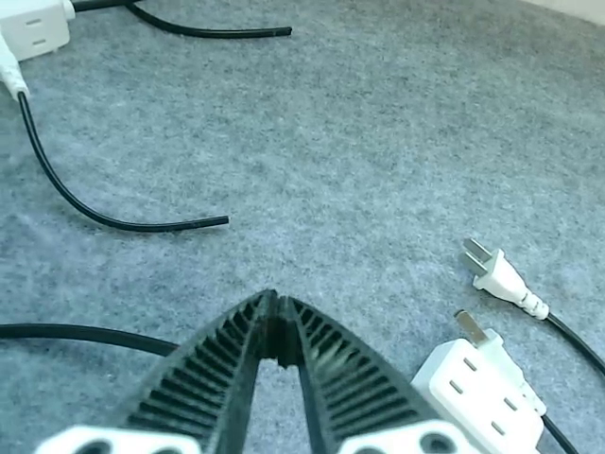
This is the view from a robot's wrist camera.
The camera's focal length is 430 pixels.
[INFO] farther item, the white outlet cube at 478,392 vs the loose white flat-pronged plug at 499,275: the loose white flat-pronged plug
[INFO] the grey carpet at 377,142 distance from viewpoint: 26.5 centimetres
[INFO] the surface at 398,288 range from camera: 21.3 centimetres
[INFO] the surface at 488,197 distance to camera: 26.3 centimetres
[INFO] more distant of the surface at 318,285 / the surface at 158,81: the surface at 158,81
